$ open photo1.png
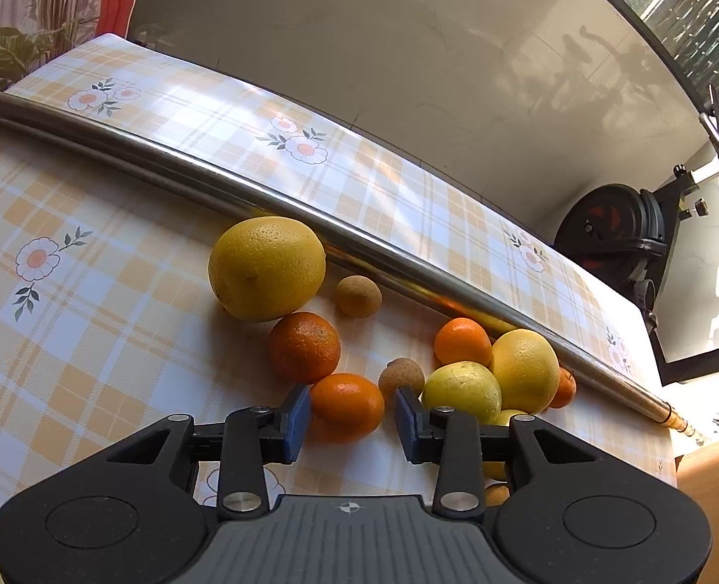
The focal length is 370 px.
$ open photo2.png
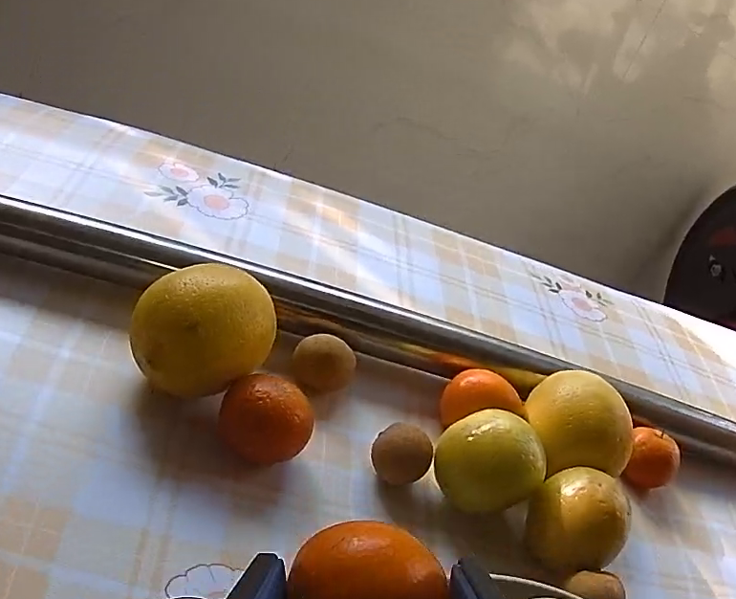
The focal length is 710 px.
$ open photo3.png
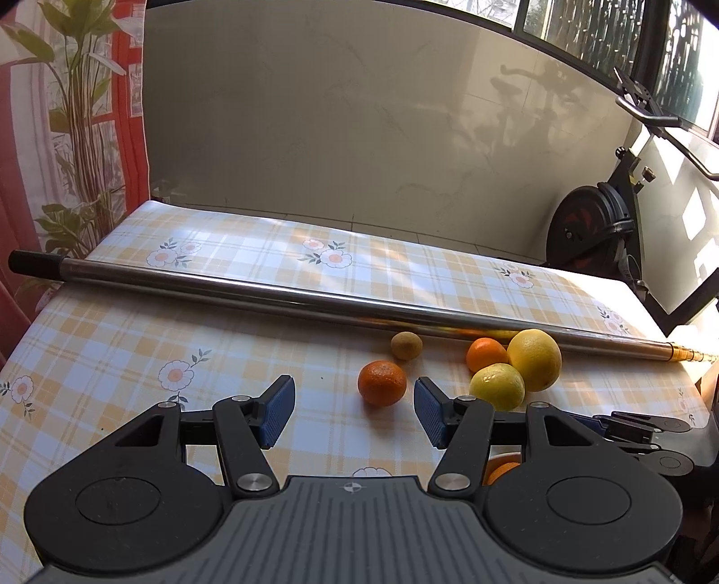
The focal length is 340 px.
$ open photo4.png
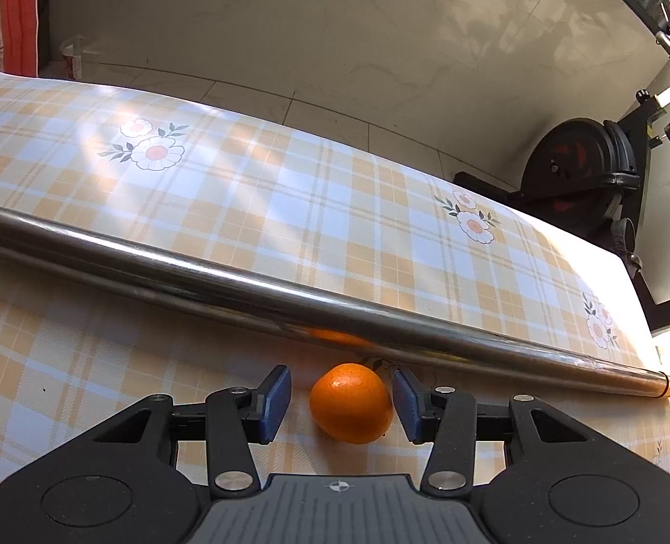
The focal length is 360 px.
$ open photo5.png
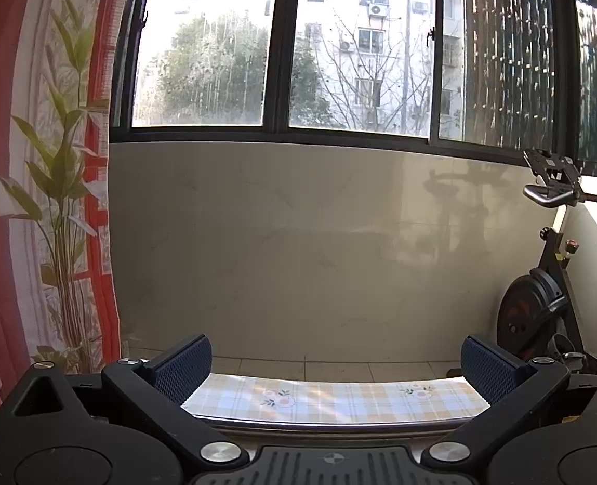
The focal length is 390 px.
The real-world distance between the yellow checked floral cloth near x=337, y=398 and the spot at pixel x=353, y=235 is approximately 1035 mm.
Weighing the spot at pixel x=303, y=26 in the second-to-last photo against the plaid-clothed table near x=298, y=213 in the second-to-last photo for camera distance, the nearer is the plaid-clothed table near x=298, y=213 in the second-to-last photo.
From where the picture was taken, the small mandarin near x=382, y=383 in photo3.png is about 245 mm away.
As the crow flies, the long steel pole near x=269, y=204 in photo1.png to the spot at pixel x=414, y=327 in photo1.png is 127 mm.
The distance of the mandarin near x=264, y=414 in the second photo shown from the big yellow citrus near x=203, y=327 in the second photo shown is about 41 mm.
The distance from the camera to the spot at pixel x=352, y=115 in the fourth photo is 1250 mm.
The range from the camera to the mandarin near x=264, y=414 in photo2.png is 272 mm.
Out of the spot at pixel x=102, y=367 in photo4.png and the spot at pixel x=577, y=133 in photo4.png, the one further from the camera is the spot at pixel x=577, y=133 in photo4.png.
